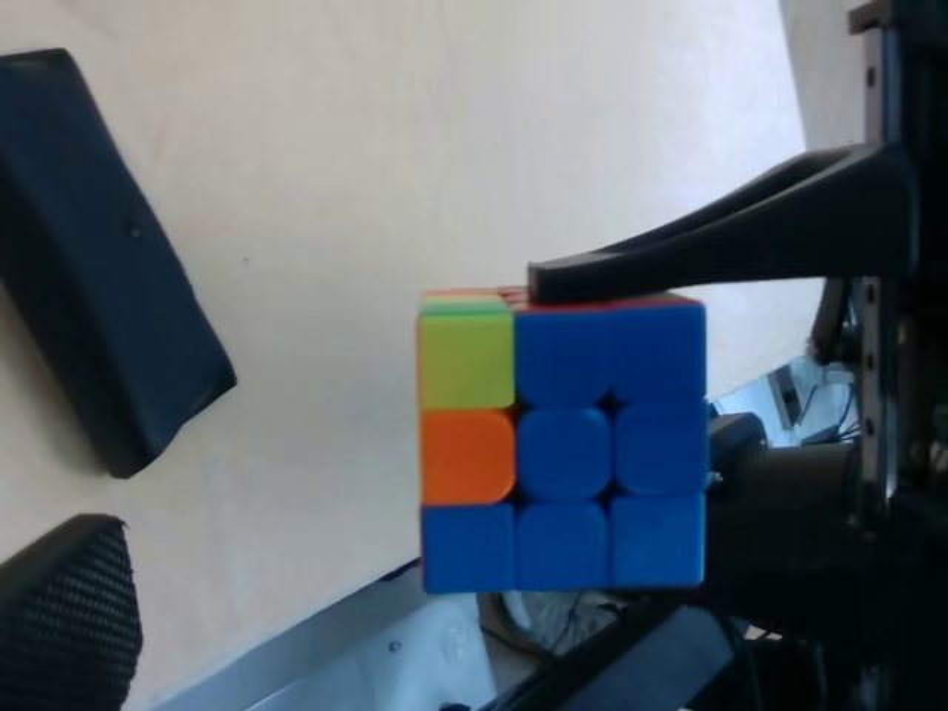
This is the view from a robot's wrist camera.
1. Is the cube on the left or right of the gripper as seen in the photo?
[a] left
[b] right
[b] right
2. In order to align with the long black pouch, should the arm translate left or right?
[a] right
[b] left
[b] left
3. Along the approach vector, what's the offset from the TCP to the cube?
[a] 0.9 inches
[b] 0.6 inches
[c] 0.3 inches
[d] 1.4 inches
[d] 1.4 inches
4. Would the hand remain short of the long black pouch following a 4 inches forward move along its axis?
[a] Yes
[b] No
[a] Yes
